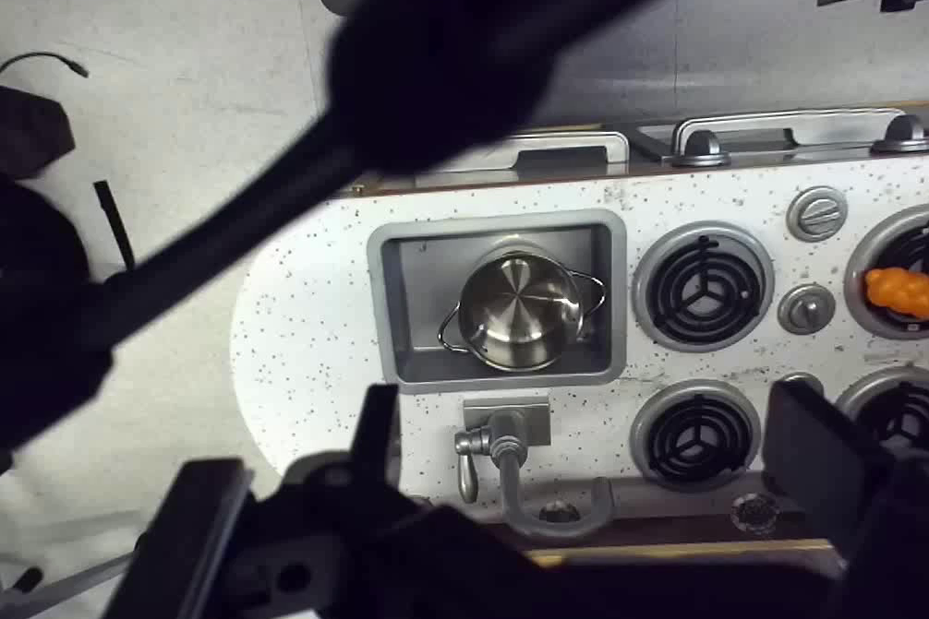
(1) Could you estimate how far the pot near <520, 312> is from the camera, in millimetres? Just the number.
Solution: 706
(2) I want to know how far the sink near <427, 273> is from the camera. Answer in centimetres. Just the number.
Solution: 72.9
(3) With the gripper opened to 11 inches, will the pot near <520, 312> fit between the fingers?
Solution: Yes.
